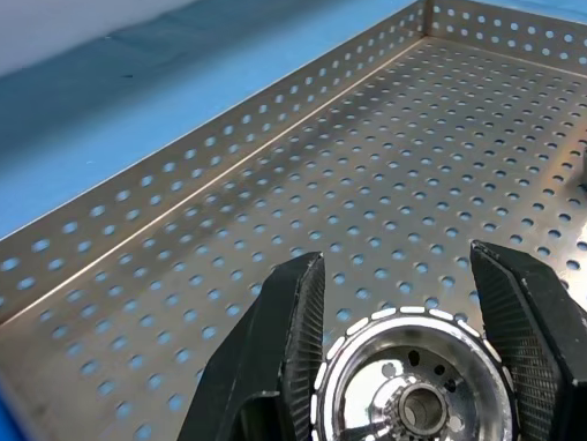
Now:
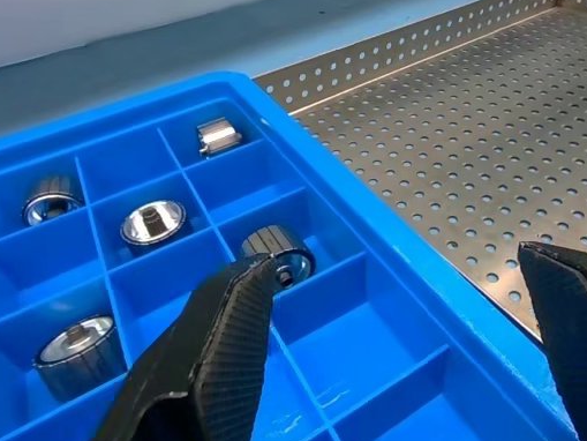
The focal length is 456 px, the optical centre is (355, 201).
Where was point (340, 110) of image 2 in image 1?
[150, 260]
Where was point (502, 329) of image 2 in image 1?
out of view
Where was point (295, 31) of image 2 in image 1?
[89, 113]
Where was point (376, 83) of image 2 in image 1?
[204, 197]
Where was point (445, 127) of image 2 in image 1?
hidden
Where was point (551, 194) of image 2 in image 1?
hidden
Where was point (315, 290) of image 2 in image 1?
out of view
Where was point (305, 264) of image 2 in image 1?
out of view
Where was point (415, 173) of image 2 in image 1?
hidden
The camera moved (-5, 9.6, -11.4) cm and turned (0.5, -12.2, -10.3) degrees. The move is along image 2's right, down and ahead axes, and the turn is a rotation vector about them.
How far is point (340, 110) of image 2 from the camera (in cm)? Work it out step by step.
In image 1: (150, 260)
Lens distortion: small
Corrected for the turn = (150, 260) rotated by (-0.5, 12.2, 10.3) degrees = (251, 233)
Shift in y = 233 - 110 = 123 px
Pixels from centre = 233 - 201 = 32 px
Depth = (focal length * move down - pixels from centre * move ahead) / shift = (456 * 9.6 - 32 * (-11.4)) / 123 = (4377.6 - (-364.8)) / 123 = 4742.4 / 123 = 38.6 cm
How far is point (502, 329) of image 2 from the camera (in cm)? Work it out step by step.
In image 1: out of view, so can't triangulate
Depth by eye ~ 14.9 cm
